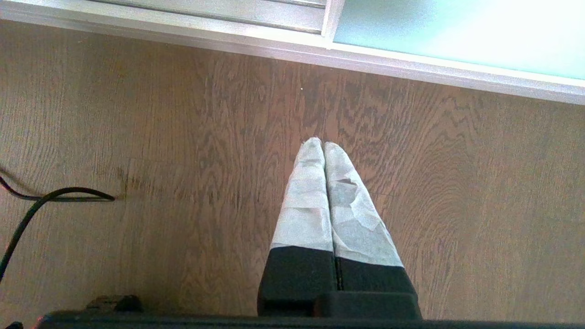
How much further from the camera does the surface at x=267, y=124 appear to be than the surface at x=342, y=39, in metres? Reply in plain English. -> It's 0.112 meters farther away.
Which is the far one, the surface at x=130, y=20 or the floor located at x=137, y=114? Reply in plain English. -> The floor located at x=137, y=114, by depth.
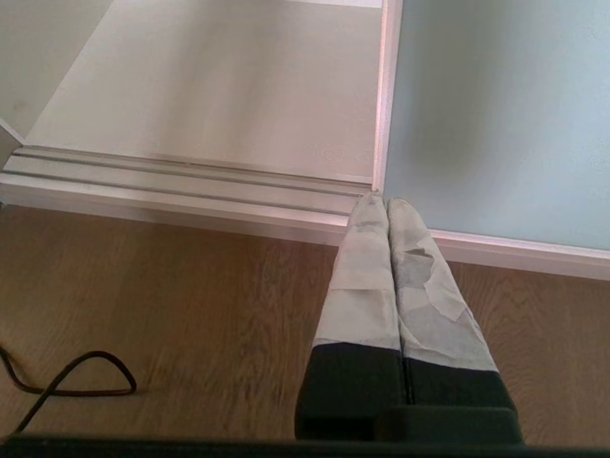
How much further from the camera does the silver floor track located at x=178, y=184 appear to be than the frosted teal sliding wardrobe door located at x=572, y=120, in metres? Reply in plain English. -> It's 0.357 meters farther away.
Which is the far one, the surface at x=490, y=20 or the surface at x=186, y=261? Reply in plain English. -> The surface at x=186, y=261, by depth.
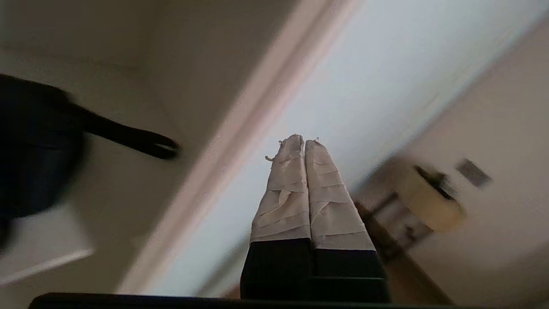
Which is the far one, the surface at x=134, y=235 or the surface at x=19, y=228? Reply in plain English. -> The surface at x=134, y=235, by depth.
